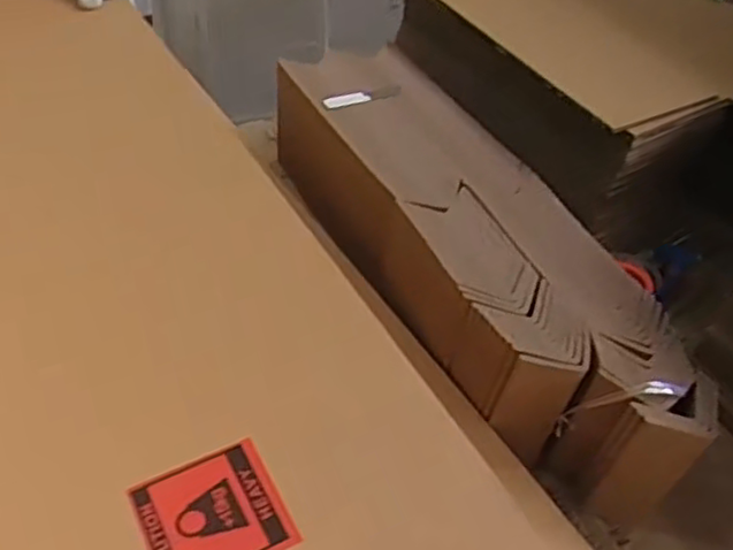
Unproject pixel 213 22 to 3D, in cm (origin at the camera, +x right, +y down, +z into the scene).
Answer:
(-34.4, -56.8, 171.1)

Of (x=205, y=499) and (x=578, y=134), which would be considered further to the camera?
(x=578, y=134)

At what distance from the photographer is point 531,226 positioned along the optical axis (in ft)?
2.661

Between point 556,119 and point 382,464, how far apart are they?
50.8 centimetres

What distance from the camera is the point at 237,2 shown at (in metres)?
1.678

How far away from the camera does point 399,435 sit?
0.557 m

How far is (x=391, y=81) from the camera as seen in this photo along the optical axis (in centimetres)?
98.8

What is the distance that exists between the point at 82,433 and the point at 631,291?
20.76 inches

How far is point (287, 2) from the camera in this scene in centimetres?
172.5

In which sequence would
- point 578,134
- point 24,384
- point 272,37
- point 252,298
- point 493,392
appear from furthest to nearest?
point 272,37 > point 578,134 > point 493,392 > point 252,298 > point 24,384

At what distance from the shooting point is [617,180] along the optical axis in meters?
0.871

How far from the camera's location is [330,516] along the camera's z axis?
56.2cm

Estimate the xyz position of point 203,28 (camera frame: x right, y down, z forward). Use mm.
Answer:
(-376, -568, 1752)

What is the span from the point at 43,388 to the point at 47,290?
0.097m

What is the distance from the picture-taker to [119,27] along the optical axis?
0.889 meters

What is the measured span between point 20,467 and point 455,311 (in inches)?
16.57

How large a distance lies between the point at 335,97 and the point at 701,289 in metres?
0.526

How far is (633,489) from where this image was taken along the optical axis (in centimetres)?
72.7

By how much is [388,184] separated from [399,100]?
16.9 cm

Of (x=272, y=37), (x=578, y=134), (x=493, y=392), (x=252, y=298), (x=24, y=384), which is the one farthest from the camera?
(x=272, y=37)

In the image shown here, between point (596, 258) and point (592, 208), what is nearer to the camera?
point (596, 258)

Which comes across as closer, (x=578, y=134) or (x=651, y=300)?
(x=651, y=300)

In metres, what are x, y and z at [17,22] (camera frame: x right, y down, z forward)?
(-0.399, -0.289, 0.871)
